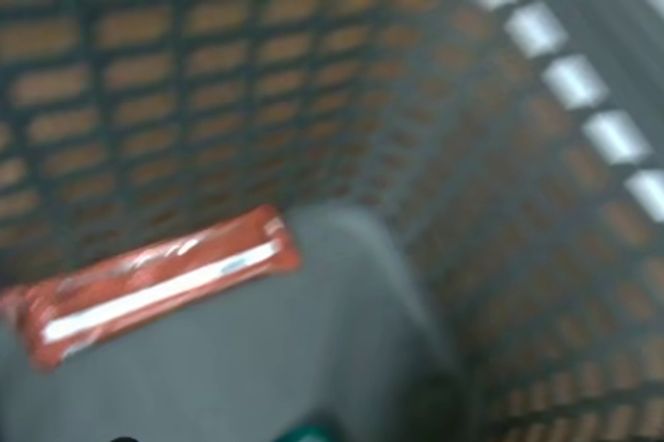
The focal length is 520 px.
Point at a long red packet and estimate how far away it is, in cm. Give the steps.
Position in the image: (69, 311)
Edges: (19, 333), (283, 224)
Span in pixels = √((283 - 19)² + (333 - 224)²) = 286 px
Physical span ≈ 17.7 cm
Distance = focal length · physical span / span in pixels = 520 · 17.7 / 286 = 32.2 cm
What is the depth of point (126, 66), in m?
0.222
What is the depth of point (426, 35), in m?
0.294
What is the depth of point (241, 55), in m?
0.249
